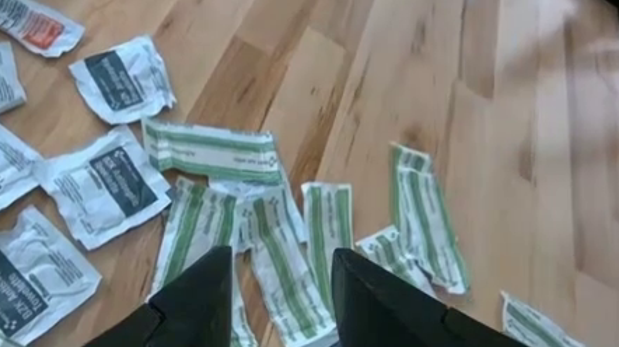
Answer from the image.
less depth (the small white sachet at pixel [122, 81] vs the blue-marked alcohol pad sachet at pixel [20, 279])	The blue-marked alcohol pad sachet
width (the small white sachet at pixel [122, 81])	0.053 m
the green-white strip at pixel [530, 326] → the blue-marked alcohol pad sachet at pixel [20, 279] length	0.311 m
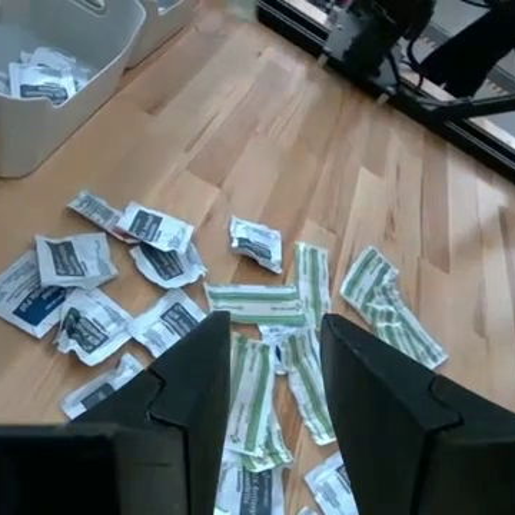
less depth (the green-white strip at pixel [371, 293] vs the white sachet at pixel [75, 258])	The white sachet
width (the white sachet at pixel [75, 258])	0.050 m
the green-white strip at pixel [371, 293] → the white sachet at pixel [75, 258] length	0.265 m
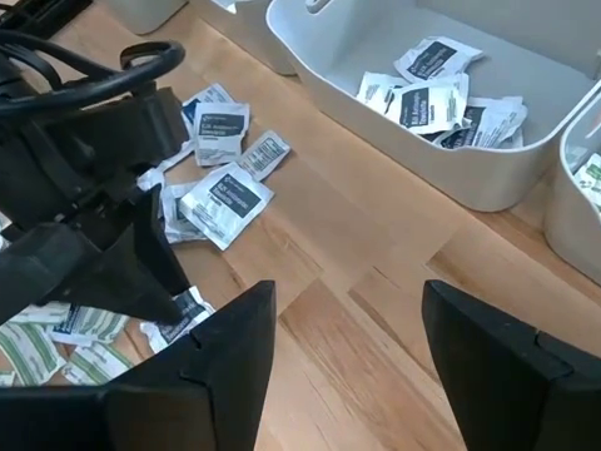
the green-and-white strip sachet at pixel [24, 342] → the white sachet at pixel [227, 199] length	0.189 m
